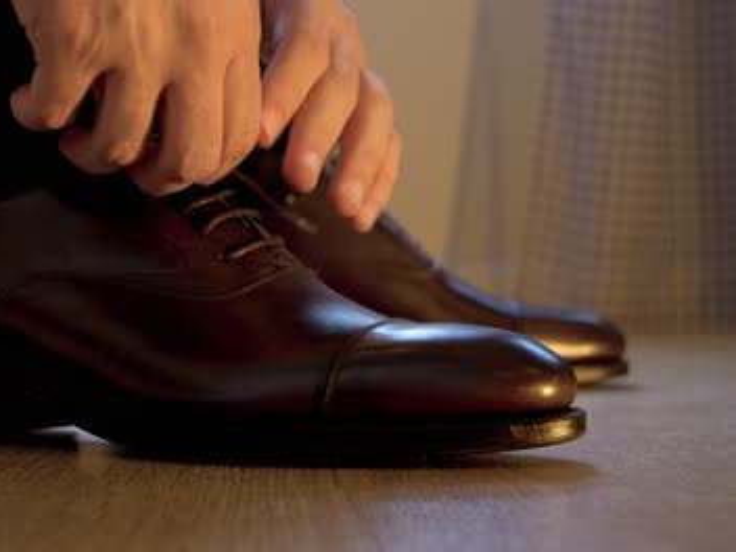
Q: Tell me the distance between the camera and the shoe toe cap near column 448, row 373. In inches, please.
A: Around 31.9 inches
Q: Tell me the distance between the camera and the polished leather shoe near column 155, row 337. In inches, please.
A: Around 33.4 inches
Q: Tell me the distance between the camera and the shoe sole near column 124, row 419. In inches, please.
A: Around 33.5 inches
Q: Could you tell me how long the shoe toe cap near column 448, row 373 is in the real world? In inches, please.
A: Around 3.5 inches
